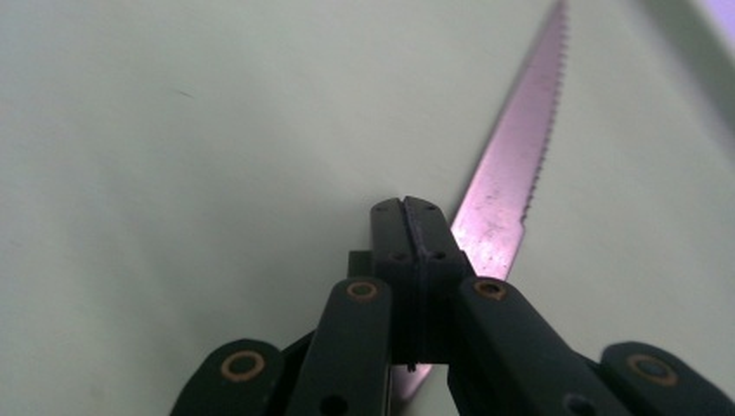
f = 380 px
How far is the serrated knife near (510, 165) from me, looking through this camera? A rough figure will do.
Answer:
0.11 m
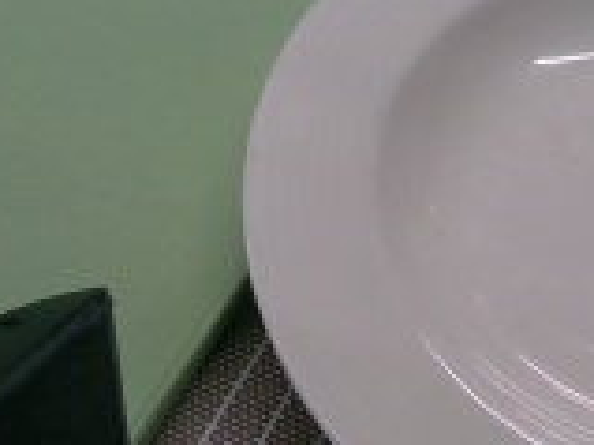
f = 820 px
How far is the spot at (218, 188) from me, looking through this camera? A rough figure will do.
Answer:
0.24 m
